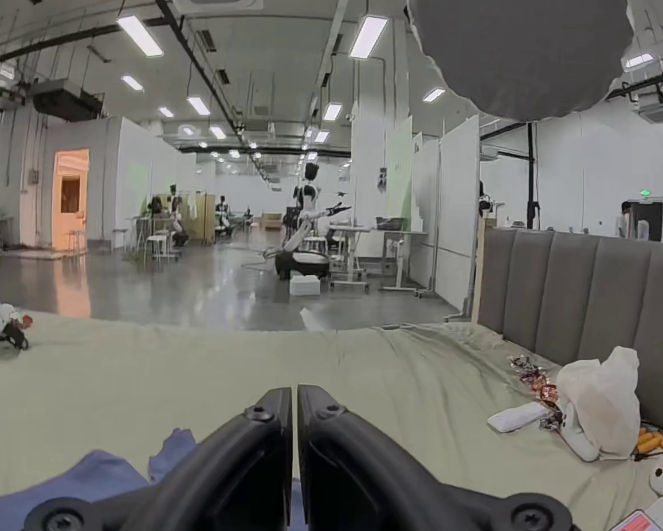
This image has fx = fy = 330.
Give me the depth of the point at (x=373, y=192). 585.2 centimetres or so.
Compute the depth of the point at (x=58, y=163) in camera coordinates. It's 531.4 centimetres away.
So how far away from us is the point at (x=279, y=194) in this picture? Maybe 708.4 centimetres.
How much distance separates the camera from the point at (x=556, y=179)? I'd estimate 685.0 centimetres.
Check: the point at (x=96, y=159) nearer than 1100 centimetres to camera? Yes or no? yes
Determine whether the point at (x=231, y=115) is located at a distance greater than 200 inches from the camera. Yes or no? yes
